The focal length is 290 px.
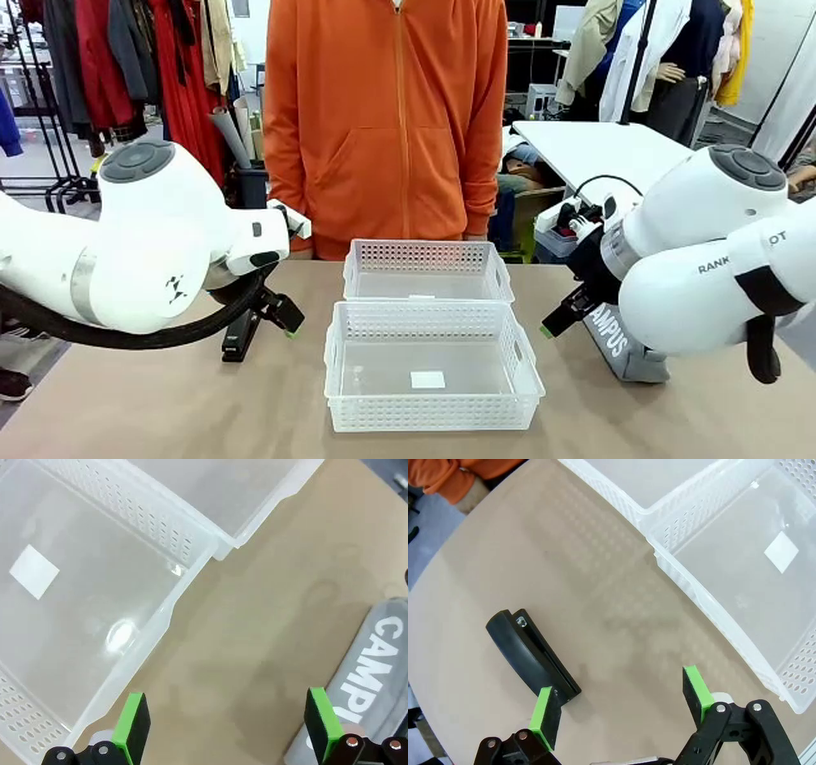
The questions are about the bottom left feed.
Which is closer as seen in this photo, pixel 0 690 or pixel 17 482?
pixel 0 690

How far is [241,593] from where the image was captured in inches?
10.66

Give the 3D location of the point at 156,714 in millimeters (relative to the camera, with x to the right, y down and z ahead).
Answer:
(-43, 90, 247)

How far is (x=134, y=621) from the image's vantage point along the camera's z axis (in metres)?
0.256

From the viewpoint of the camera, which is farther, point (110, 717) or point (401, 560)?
point (401, 560)

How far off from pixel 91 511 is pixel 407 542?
0.369 metres

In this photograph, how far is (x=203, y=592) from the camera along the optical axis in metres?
0.267

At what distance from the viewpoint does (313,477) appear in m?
0.300

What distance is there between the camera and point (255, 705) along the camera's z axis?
0.256m

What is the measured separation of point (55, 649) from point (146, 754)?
12.5 cm

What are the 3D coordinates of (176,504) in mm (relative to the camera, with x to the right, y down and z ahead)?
(-20, -75, 196)

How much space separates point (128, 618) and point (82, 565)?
0.068 m

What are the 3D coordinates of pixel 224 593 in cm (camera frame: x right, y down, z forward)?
(1.9, -1.7, 26.9)

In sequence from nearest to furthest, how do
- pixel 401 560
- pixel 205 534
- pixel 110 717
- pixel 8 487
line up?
pixel 205 534 < pixel 110 717 < pixel 8 487 < pixel 401 560

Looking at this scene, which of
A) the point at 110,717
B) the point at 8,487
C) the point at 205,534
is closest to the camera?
the point at 205,534

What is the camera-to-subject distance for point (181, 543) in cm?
23.4

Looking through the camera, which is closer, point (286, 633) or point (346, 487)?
point (286, 633)

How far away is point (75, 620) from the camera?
0.823 ft

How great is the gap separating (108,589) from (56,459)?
146 mm

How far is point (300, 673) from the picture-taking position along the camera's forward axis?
0.868ft

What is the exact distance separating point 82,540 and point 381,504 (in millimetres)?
347

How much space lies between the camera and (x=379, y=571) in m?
0.290

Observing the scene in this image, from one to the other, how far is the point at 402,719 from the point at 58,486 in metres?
0.382
